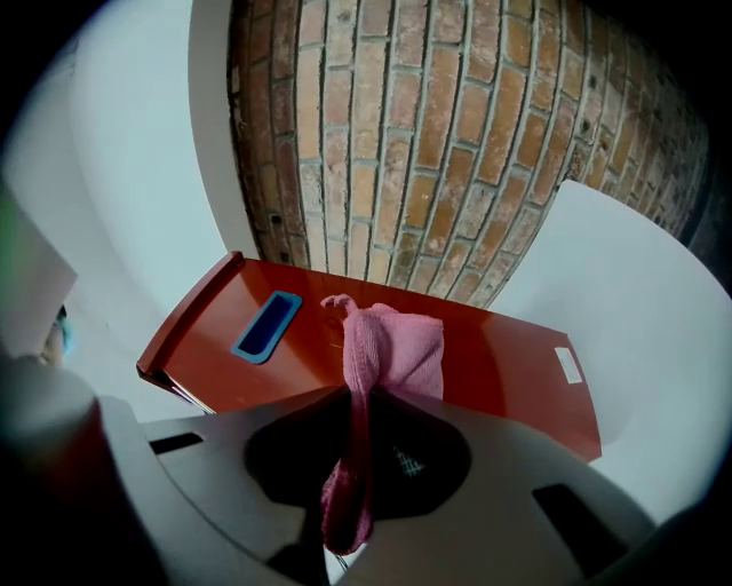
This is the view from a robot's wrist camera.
The distance from the camera to the blue handle pocket at <265, 326> is six inches.
The camera depth at point <470, 251> is fourteen inches.
The distance from the camera to point <328, 351> is five inches.
From where the picture was taken, the pink cloth at <395, 349> is about four inches away.
Taking depth into account, the pink cloth at <395, 349> and the blue handle pocket at <265, 326> are five inches apart.
From the lens, point <305, 307> is about seven inches away.
The depth gap between point <252, 401> and the farther point <356, 206> is ten inches.
Of point <262, 341> and point <248, 189>, the one with the larger depth is point <248, 189>.
